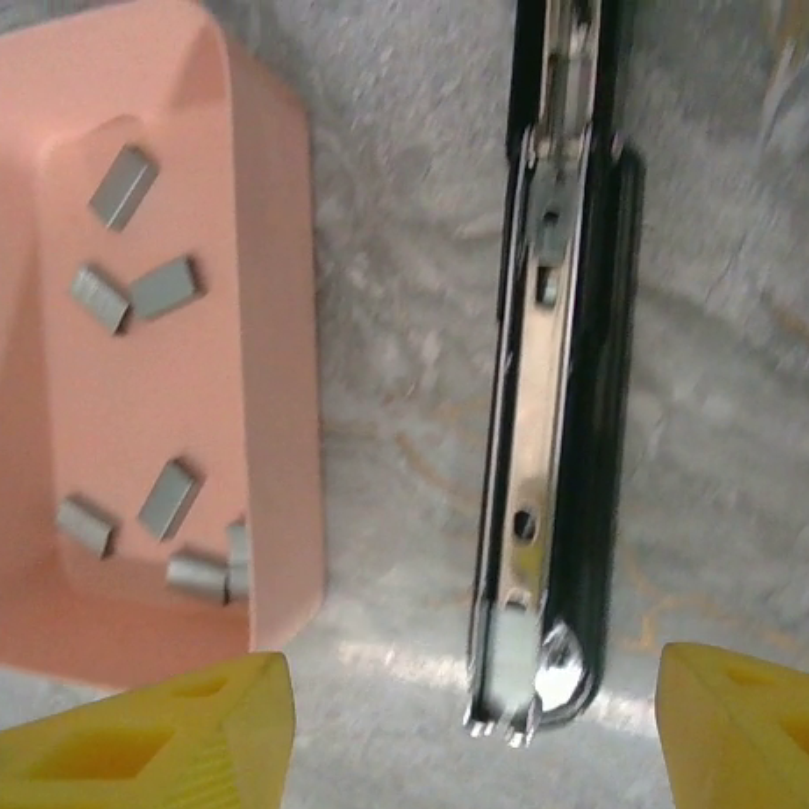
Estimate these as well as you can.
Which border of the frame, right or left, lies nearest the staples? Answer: left
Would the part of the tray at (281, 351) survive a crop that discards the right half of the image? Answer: yes
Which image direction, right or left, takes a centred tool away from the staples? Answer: right
